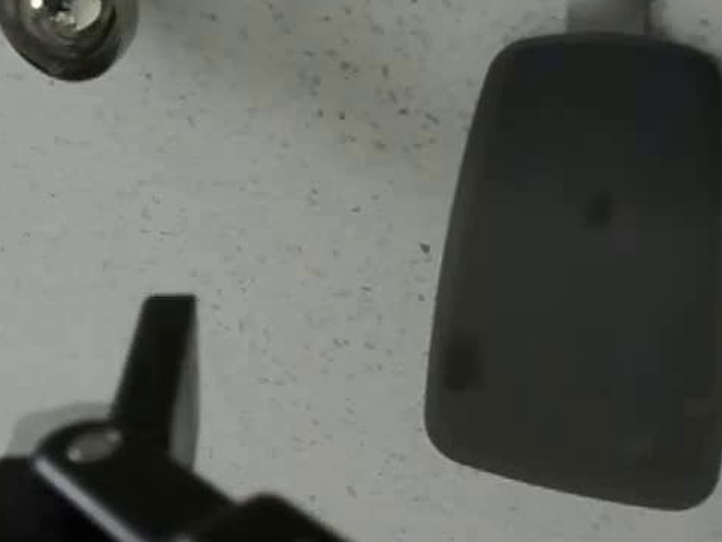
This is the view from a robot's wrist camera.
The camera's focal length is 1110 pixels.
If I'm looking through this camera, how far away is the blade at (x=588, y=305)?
About 270 mm.
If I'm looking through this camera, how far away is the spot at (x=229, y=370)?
About 443 mm.
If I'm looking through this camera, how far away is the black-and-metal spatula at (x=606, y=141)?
About 272 mm.
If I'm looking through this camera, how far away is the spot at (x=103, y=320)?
About 457 mm.
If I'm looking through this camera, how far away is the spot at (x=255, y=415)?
About 456 mm.
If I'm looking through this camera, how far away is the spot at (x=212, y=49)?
About 337 mm.
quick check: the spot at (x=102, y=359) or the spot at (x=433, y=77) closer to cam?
The spot at (x=433, y=77).
